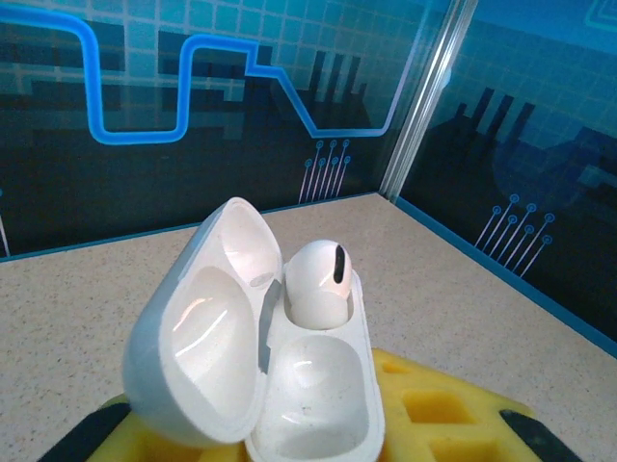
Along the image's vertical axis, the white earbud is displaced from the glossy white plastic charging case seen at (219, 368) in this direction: up.
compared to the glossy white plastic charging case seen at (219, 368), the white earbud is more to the right in this shot.
